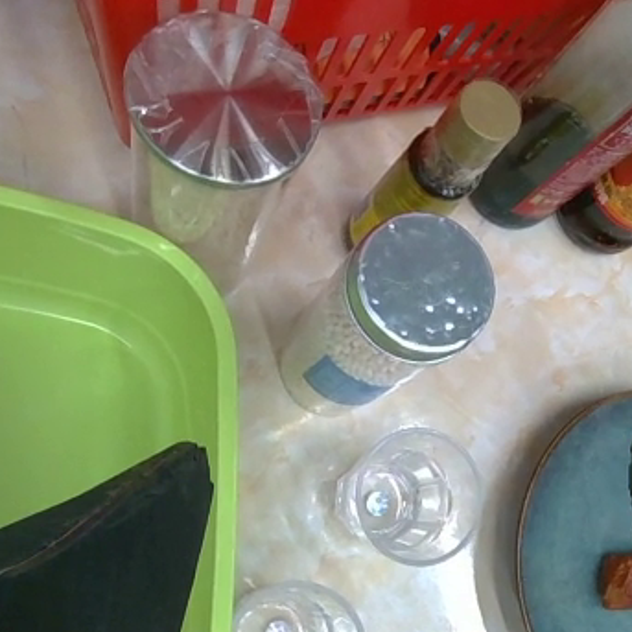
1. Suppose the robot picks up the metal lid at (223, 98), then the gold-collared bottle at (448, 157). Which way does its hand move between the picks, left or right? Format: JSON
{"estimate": "right"}
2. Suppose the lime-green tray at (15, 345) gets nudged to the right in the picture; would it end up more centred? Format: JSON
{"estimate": "yes"}
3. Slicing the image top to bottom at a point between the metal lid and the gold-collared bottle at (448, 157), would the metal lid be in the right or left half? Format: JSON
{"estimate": "left"}
